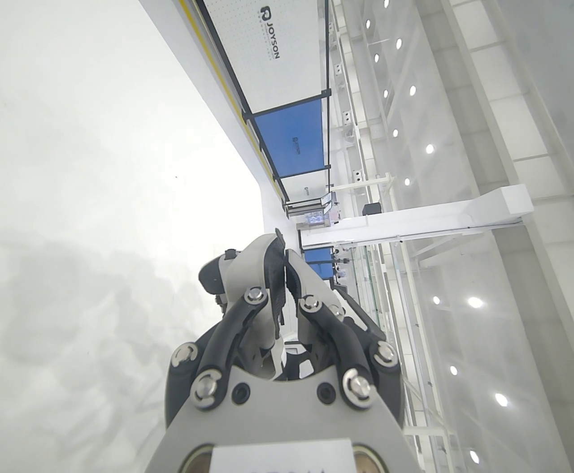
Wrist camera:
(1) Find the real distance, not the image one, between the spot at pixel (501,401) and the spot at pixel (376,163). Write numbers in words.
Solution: Five hundred forty-nine centimetres
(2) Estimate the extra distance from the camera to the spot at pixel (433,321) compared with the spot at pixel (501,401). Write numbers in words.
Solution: One hundred forty-two centimetres
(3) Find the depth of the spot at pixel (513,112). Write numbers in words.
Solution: Two hundred sixty-six centimetres
